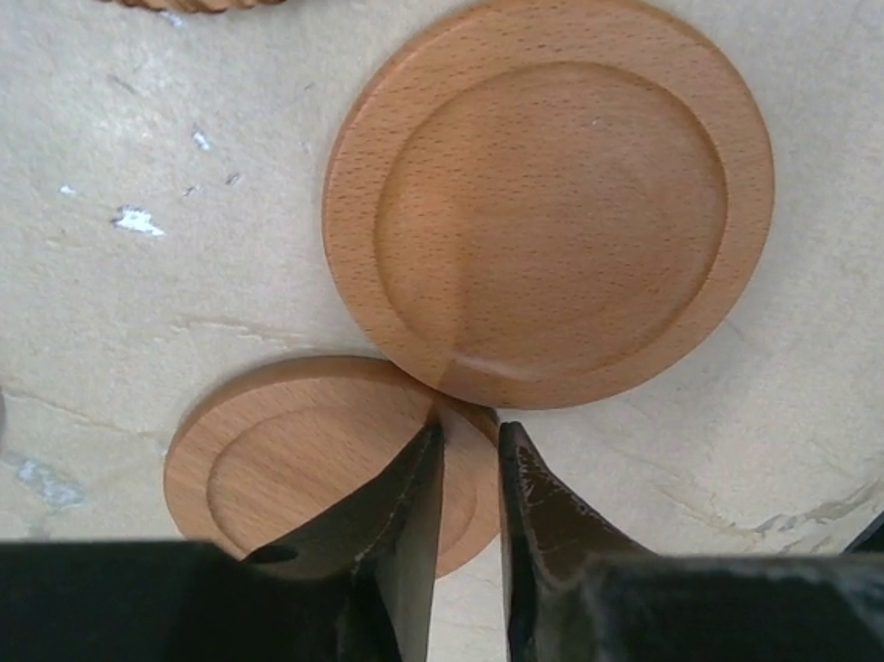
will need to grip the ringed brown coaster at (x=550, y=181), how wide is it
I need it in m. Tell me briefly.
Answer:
The width of the ringed brown coaster at (x=550, y=181) is 0.086 meters.
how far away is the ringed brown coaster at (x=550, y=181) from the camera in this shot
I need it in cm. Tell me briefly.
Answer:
The ringed brown coaster at (x=550, y=181) appears at a camera distance of 11.5 centimeters.
